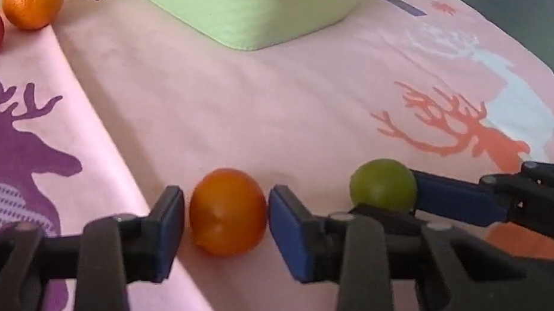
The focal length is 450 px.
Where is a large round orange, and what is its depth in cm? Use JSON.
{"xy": [227, 206], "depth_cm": 14.3}
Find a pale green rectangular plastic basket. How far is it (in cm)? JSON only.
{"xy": [240, 12], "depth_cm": 25.3}
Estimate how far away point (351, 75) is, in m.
0.282
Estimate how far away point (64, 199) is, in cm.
16.3
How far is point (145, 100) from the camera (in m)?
0.224
